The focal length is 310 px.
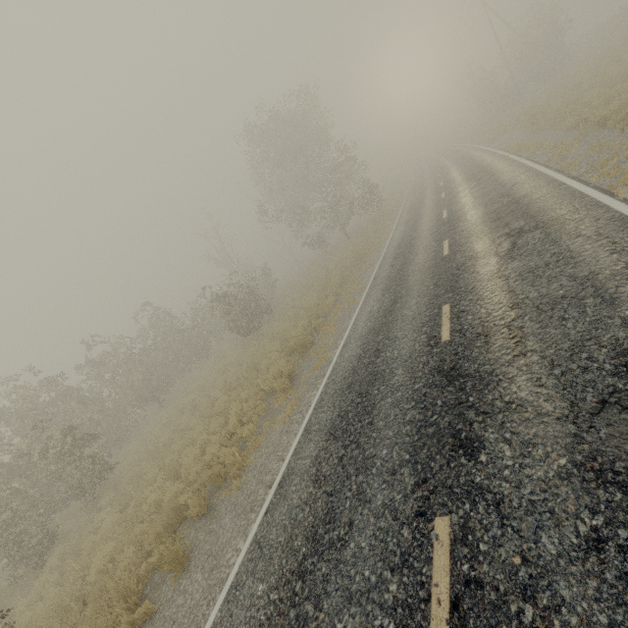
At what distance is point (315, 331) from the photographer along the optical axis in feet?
45.3

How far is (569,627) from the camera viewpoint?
2.29m

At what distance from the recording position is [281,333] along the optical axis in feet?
53.9

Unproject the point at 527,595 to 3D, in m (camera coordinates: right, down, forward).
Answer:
(1.75, 2.30, 2.57)

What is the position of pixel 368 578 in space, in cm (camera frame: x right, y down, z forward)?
(61, 295, 350)

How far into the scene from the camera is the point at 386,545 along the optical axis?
3678 mm

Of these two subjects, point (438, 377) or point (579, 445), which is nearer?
point (579, 445)

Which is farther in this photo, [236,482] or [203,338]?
[203,338]

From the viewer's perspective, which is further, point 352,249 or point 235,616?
point 352,249

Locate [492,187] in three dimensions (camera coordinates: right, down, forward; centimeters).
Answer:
(759, -538, 1339)

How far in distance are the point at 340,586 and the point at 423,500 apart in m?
1.36

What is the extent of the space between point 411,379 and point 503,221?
6598mm

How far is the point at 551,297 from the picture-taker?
5.34 meters

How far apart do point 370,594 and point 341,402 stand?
12.6 ft

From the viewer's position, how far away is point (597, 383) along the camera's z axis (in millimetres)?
3648

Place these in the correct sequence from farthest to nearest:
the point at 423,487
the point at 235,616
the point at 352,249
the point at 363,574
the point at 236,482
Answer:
the point at 352,249 > the point at 236,482 > the point at 235,616 > the point at 423,487 > the point at 363,574

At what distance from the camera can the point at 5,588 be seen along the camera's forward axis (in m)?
11.1

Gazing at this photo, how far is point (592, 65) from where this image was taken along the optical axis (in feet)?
74.7

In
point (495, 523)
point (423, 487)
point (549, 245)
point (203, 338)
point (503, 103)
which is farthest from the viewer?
point (503, 103)

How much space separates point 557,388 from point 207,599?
245 inches

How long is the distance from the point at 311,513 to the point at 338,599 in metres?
1.40

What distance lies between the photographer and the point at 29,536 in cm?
1188

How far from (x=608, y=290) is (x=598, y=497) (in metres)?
3.32
